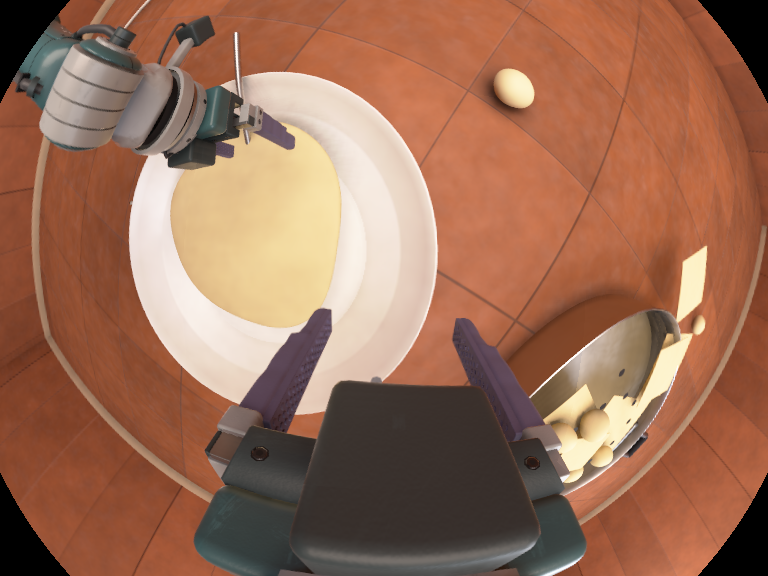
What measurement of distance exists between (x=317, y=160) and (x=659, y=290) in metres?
0.992

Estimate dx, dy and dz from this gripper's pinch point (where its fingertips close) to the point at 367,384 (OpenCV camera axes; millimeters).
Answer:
(-9, -6, -120)

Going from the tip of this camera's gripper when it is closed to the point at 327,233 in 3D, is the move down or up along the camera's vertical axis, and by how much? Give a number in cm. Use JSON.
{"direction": "up", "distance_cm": 10.6}

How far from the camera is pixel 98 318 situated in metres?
0.549

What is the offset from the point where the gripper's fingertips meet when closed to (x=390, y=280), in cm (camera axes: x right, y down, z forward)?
(0.5, -3.7, 26.8)

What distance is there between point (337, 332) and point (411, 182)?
0.311m

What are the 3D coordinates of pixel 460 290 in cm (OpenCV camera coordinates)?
(14.9, 0.5, 48.5)

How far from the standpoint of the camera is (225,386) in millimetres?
459

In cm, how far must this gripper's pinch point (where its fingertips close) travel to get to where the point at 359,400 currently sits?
12.5

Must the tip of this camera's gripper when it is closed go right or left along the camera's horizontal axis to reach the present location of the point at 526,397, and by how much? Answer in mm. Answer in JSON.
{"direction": "right", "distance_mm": 51}

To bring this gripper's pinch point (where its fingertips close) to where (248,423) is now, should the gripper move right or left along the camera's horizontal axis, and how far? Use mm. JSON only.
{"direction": "left", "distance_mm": 48}

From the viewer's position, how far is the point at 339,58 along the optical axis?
0.351 m

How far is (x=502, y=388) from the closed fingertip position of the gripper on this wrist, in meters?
0.087

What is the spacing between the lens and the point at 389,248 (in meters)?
0.424

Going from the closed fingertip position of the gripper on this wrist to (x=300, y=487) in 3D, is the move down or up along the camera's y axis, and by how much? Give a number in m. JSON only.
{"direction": "down", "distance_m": 0.018}

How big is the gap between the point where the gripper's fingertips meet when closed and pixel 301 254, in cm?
26.0

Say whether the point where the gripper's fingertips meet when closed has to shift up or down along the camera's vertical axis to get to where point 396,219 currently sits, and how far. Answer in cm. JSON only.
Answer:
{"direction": "up", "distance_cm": 13.3}

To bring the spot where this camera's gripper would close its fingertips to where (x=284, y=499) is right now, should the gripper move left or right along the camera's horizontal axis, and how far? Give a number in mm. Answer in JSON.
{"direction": "left", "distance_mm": 27}

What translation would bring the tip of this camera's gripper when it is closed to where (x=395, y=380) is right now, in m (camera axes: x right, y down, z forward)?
(0.020, 0.183, 0.384)

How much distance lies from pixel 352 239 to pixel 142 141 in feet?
1.220
